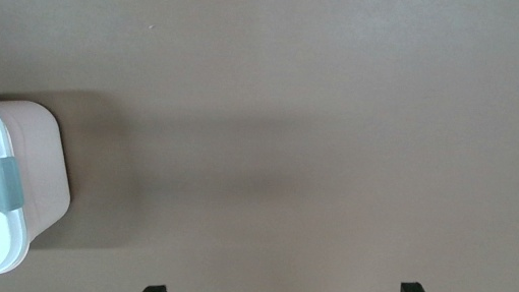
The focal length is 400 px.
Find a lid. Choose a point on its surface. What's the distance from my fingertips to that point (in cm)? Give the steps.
Where the fingertips would meet: pixel (284, 291), depth ~ 16.4 cm
Lid: pixel (4, 223), depth ~ 48.1 cm
Ahead = object depth - fingertip depth = 48.1 - 16.4 = 31.7 cm
Right of the fingertips ~ -36.7 cm
Down from the fingertips ~ 3.3 cm
Straight-line distance = sqrt(ahead**2 + right**2 + down**2) = sqrt(31.7**2 + (-36.7)**2 + 3.3**2) = 48.6 cm
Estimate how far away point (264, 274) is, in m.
0.652
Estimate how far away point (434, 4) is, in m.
0.544
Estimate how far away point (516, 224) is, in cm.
61.3
